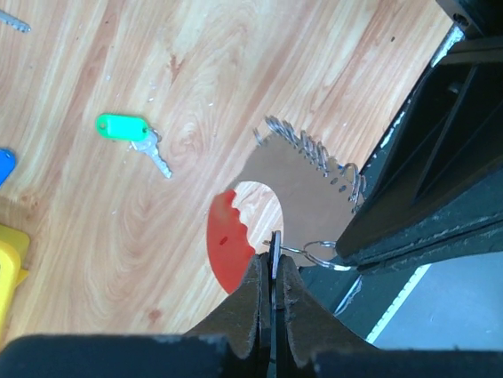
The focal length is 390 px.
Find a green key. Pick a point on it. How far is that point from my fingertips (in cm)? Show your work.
Where the fingertips would meet: at (272, 261), depth ≈ 14.9 cm
Green key: at (118, 127), depth ≈ 34.9 cm
Forward = object depth - fingertip depth = 34.9 - 14.9 = 20.0 cm
Right of the fingertips ≈ -14.2 cm
Down from the fingertips ≈ -9.8 cm
Total distance = √(forward² + right² + down²) = √(20.0² + (-14.2)² + (-9.8)²) = 26.4 cm
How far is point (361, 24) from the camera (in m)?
0.345
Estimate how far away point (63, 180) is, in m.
0.368
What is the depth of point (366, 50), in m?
0.353
